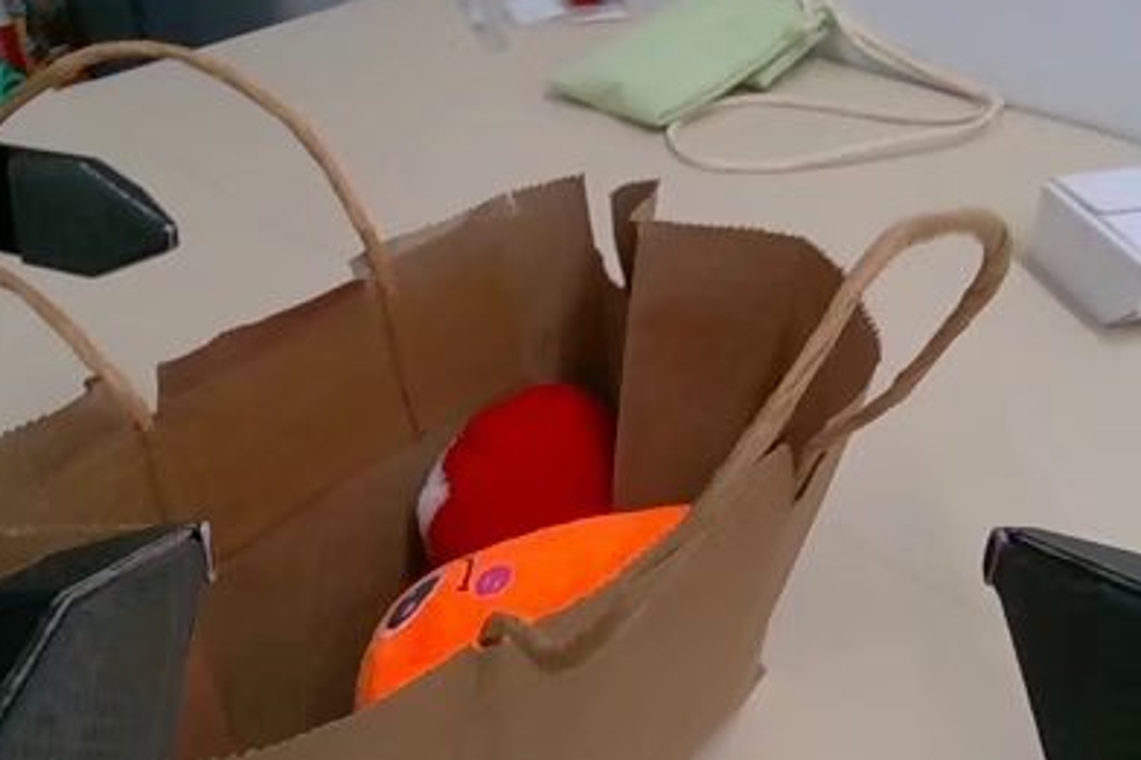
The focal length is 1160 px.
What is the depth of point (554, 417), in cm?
30.2
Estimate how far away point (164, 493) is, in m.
0.240
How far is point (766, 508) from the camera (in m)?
0.262
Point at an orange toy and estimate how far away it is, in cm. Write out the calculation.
Location: (528, 578)
Endpoints: (365, 655), (665, 507)
Size in pixels = sqrt((665 - 365)**2 + (655 - 507)**2) = 335 px
Physical size ~ 8.1 cm
Depth = focal length * physical size / size in pixels = 1160 * 8.1 / 335 = 28.0 cm
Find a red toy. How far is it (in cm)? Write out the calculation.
Location: (528, 464)
Endpoints: (419, 497), (614, 436)
Size in pixels = sqrt((614 - 419)**2 + (497 - 436)**2) = 204 px
Physical size ~ 5.4 cm
Depth = focal length * physical size / size in pixels = 1160 * 5.4 / 204 = 30.7 cm
